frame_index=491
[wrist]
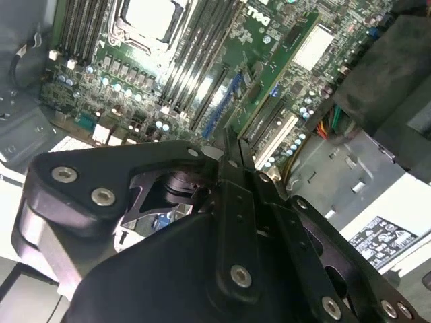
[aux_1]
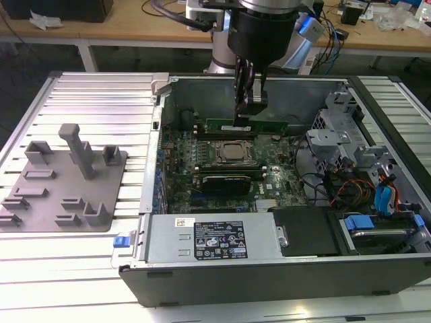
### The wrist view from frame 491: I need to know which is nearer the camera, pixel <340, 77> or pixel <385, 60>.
It looks like pixel <385, 60> is nearer.

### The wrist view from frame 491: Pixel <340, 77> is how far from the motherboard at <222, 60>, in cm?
13.6 centimeters

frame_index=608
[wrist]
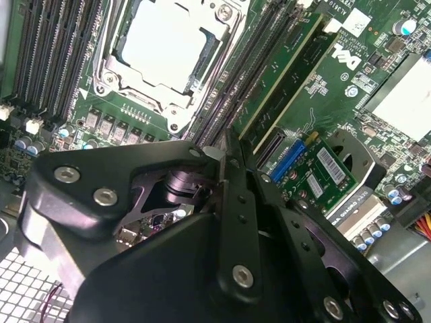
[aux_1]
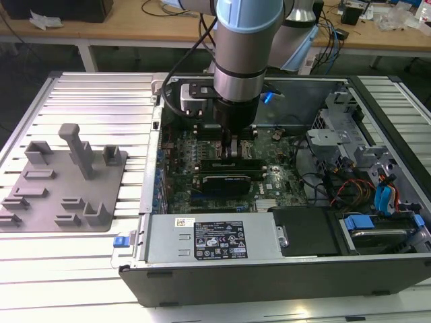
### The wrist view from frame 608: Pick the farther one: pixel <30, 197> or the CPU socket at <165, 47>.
The CPU socket at <165, 47>, by depth.

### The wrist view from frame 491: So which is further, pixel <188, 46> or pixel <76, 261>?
I'd go with pixel <188, 46>.

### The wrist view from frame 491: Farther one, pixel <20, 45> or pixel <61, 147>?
The farther one is pixel <61, 147>.

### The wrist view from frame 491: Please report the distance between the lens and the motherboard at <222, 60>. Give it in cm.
It's about 30.2 centimeters away.

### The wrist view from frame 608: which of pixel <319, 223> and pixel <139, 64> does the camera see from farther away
It's pixel <139, 64>.

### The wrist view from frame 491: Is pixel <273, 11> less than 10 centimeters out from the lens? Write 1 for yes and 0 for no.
0

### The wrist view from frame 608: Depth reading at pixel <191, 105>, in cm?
Pixel <191, 105> sits about 18.3 centimeters away.

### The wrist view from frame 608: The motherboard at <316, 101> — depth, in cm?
Its depth is about 18.2 centimeters.

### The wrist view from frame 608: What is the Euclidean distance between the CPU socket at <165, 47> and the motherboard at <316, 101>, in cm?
That's roughly 10.6 centimeters.

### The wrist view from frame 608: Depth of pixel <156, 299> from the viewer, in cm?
Its depth is about 5.7 centimeters.

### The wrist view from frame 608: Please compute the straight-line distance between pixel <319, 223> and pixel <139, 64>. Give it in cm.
~13.8 centimeters

